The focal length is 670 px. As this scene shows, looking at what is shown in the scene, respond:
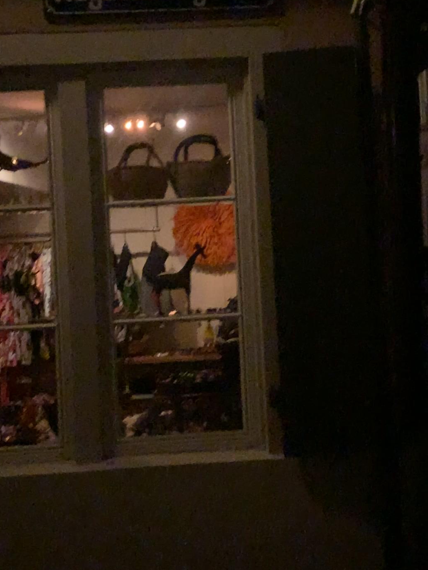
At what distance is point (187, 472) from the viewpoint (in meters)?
2.60

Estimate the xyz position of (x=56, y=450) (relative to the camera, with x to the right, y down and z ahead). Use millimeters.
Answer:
(-610, 640, 2612)

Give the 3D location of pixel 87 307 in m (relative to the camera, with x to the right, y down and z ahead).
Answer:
(-0.49, 0.09, 2.60)

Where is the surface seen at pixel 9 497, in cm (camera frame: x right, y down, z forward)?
(-77, 80, 255)

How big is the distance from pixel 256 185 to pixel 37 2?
3.59ft

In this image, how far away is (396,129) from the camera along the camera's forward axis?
2.60 metres

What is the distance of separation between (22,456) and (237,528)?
869 millimetres

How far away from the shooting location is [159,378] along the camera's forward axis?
2730 millimetres

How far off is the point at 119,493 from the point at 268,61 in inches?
69.0

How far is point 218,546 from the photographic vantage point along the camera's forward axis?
257 centimetres

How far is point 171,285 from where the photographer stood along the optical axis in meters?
2.68

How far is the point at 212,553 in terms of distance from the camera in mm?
2574

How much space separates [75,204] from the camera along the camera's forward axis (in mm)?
2560

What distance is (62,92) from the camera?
253cm

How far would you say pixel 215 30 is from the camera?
8.32 ft

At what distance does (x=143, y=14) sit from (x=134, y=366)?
138cm
